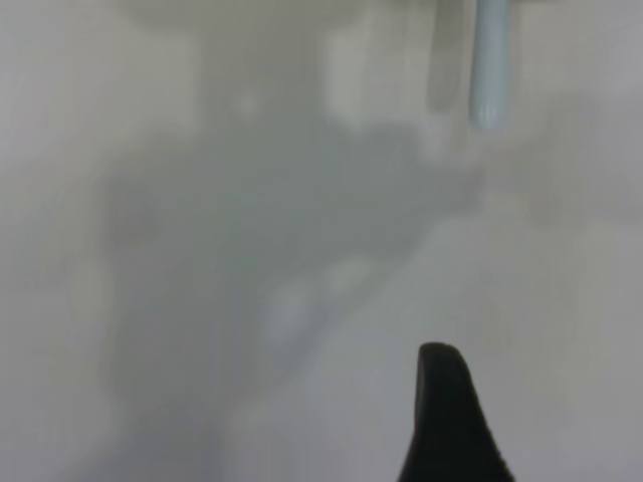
### Estimate the distance that separates the point at (269, 209) and the point at (113, 36). [inches]
about 3.6 in

### The point at (92, 217) and the point at (521, 254): distance in inches?
about 7.6 in

### Work out how far the point at (233, 418) is from the point at (22, 409). [inches]
about 3.7 in

### camera to the point at (92, 217) distance pls
[inches]
about 10.3 in

### distance camera the point at (113, 36)
[inches]
about 9.6 in

### Camera distance of the point at (269, 209) in inches?
about 10.6 in

